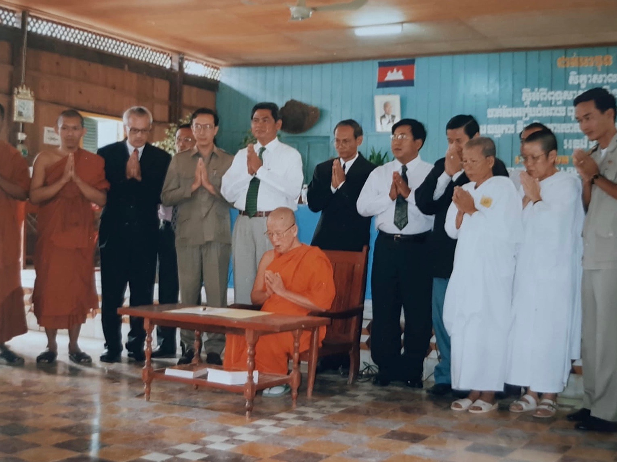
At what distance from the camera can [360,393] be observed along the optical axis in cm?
424

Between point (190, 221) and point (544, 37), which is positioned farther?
point (544, 37)

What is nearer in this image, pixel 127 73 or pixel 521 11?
pixel 521 11

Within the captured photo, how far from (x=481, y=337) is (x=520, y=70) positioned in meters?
7.96

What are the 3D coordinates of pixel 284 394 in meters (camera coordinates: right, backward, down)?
(-0.14, -4.15, 0.93)

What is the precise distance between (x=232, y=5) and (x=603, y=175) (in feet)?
20.3

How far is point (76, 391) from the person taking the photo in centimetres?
406

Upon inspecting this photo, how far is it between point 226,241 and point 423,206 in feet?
4.56

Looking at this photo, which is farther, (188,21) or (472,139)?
(188,21)

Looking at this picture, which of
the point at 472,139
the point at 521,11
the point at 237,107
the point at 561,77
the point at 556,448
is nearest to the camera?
the point at 556,448

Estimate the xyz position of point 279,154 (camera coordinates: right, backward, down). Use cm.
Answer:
(-19, -466, -49)

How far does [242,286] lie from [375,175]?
3.58 ft

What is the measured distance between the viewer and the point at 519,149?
10.8 meters

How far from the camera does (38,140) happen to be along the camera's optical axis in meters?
9.56

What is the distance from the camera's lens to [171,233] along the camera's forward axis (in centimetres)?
522

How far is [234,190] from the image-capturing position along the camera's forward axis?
4637mm

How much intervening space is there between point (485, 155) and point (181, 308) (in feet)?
5.96

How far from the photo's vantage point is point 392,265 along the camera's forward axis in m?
4.37

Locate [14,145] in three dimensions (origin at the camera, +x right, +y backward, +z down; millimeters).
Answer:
(-3691, -9208, -1076)

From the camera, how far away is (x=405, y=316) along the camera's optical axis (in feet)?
14.3

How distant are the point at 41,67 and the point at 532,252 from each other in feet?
26.1

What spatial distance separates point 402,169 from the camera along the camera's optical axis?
14.7 feet

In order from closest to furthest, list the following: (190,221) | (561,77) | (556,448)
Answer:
(556,448), (190,221), (561,77)
